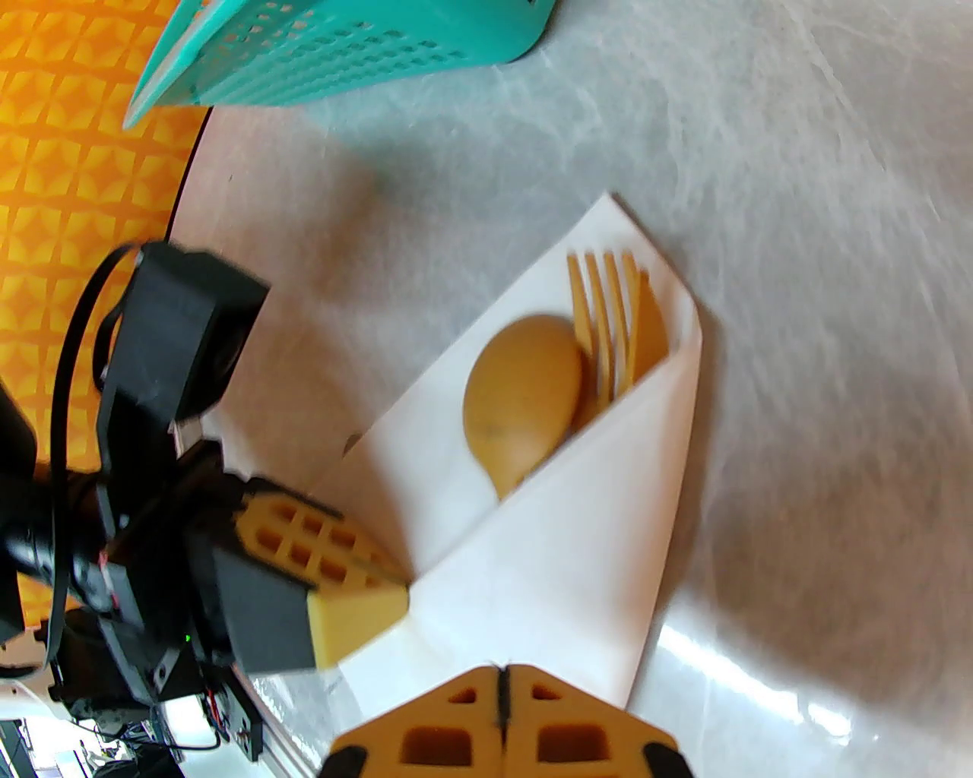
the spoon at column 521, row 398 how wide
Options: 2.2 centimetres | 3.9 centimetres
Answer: 3.9 centimetres
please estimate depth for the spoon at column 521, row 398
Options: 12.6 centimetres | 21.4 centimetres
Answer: 12.6 centimetres
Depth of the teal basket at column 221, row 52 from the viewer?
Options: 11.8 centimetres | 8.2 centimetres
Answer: 11.8 centimetres
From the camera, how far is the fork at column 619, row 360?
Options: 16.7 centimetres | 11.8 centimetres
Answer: 11.8 centimetres
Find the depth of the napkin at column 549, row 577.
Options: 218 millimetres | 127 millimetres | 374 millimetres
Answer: 127 millimetres
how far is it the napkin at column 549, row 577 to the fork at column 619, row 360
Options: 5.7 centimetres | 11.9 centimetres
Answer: 5.7 centimetres
